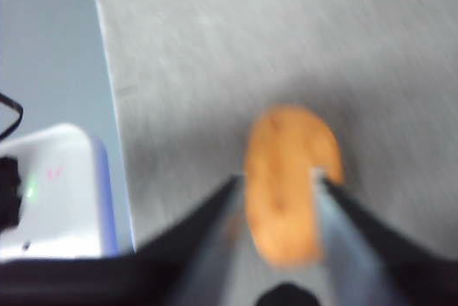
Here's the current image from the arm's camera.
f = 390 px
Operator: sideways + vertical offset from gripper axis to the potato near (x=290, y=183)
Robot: Right by 0 inches, down by 2 inches
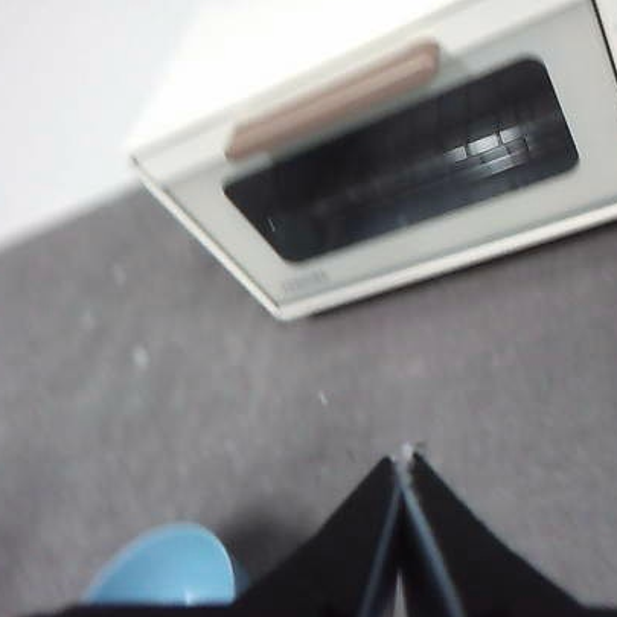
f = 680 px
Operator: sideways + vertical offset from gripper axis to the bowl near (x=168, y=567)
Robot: Left by 6 inches, down by 9 inches
